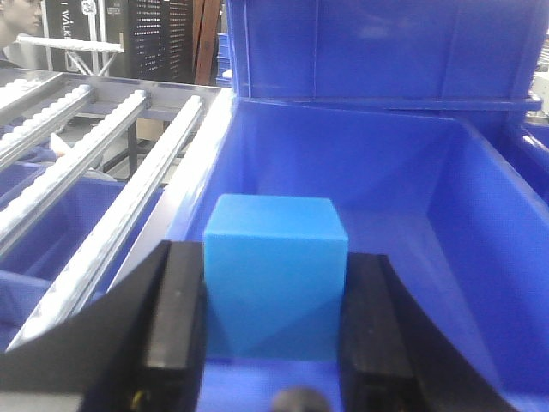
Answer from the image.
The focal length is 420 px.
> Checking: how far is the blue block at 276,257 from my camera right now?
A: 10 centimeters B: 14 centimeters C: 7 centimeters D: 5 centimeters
A
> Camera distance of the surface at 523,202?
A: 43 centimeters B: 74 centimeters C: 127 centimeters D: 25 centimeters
A
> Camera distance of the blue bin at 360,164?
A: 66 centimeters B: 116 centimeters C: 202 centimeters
A
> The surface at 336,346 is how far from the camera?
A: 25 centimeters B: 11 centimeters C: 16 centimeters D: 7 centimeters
B
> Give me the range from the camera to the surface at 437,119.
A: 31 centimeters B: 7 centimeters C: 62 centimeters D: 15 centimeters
C
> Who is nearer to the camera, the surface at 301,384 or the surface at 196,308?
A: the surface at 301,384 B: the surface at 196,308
B
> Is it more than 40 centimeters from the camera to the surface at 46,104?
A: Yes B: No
A
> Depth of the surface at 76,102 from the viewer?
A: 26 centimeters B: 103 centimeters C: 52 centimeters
B
